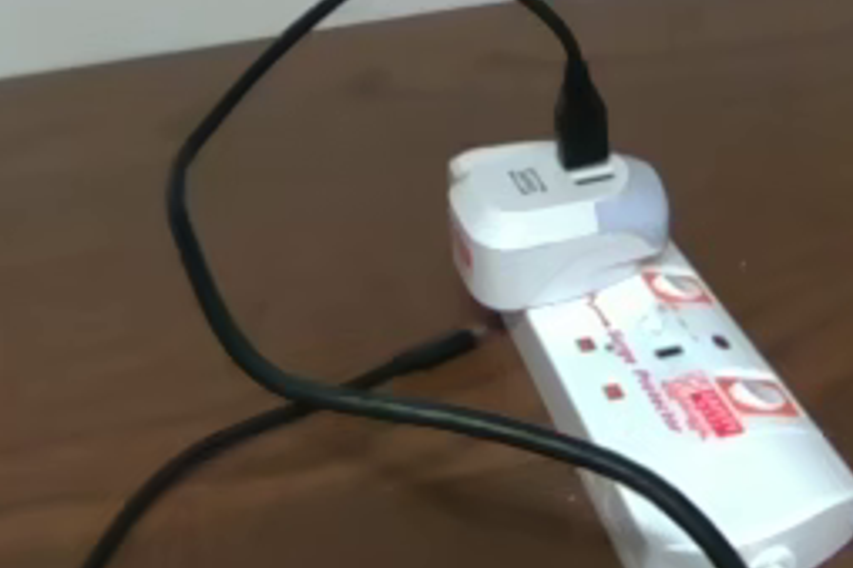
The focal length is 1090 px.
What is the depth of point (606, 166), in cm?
35.1
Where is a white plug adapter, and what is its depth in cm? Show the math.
Position in the image: (562, 230)
Edges: (456, 234), (666, 210)
Apparent size = √((666 − 456)² + (234 − 210)²) = 211 px
Real size ≈ 6.6 cm
Depth = focal length × real size / apparent size = 1090 × 6.6 / 211 = 34.1 cm
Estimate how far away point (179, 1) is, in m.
0.591
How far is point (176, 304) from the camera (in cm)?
40.7
